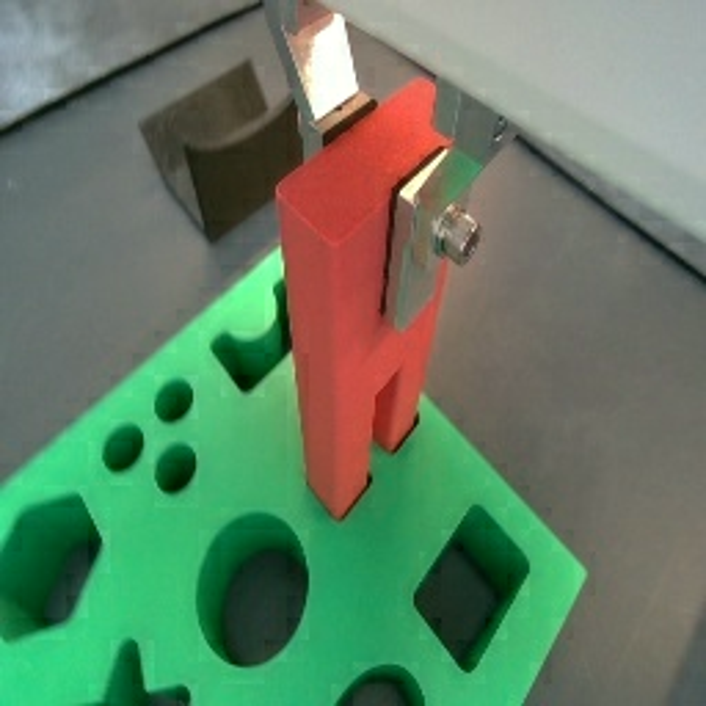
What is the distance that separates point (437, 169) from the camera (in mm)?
115

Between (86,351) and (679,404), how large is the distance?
42.8 cm

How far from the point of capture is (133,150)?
416mm

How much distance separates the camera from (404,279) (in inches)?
4.98

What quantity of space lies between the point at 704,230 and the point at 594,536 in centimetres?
24.3

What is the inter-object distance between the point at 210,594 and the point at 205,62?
43.9 cm

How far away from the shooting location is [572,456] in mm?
284

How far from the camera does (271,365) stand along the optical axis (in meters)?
0.286

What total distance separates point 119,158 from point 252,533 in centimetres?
32.6

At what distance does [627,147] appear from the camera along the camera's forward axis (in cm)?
6.4

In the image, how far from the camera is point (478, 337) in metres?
0.324

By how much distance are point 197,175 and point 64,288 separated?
0.428 ft

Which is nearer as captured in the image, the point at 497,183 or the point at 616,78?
the point at 616,78

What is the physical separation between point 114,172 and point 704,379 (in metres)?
0.507

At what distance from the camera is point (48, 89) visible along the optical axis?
436 mm

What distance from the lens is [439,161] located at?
11.6cm

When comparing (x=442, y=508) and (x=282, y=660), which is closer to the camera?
(x=282, y=660)

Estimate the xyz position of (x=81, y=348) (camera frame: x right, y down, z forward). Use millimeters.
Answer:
(-195, -4, 318)

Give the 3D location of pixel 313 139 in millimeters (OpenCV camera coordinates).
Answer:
(-9, -48, 127)

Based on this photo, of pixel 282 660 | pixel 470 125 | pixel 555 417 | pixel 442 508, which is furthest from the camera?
pixel 555 417

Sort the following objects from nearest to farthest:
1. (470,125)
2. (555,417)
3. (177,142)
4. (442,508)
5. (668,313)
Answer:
(470,125) → (442,508) → (555,417) → (668,313) → (177,142)

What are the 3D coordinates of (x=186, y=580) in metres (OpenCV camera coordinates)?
(-0.075, 0.079, 0.203)

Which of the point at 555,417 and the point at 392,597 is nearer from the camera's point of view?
the point at 392,597
